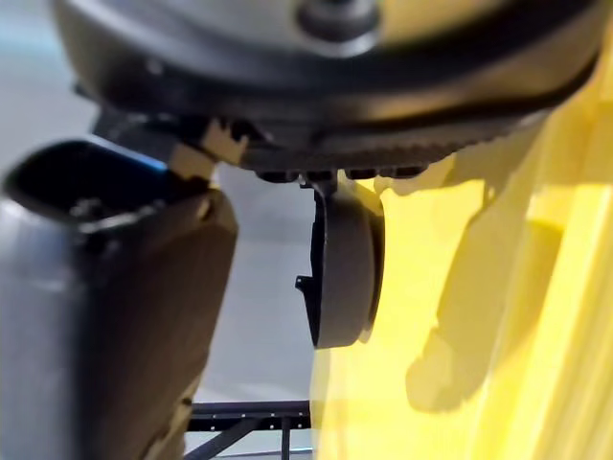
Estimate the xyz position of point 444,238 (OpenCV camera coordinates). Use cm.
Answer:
(5.6, 0.0, 12.3)

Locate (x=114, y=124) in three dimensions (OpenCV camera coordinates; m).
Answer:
(-0.035, -0.020, 0.050)

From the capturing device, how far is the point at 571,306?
6.9 centimetres

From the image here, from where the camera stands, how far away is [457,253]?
0.378ft

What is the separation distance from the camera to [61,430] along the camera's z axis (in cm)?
4.2

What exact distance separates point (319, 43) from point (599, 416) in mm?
95

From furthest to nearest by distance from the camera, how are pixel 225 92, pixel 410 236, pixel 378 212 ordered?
pixel 378 212 → pixel 410 236 → pixel 225 92

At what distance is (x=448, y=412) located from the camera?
0.117 m

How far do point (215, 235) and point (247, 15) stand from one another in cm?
4.0

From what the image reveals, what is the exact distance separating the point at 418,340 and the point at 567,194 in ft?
0.312

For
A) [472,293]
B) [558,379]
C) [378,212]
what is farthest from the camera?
[378,212]

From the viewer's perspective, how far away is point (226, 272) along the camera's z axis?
0.228 ft

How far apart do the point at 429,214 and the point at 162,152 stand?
0.383 feet

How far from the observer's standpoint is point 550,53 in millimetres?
43

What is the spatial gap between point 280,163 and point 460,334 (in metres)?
0.094

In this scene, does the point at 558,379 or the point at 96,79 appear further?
the point at 558,379

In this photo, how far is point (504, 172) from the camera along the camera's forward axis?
92 mm

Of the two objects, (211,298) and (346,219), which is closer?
(211,298)

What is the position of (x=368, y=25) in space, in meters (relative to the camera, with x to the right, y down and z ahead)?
(0.008, -0.030, 0.040)

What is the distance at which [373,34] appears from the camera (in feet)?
0.134

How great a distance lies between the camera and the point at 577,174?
0.227ft

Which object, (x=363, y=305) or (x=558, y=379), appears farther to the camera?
(x=363, y=305)
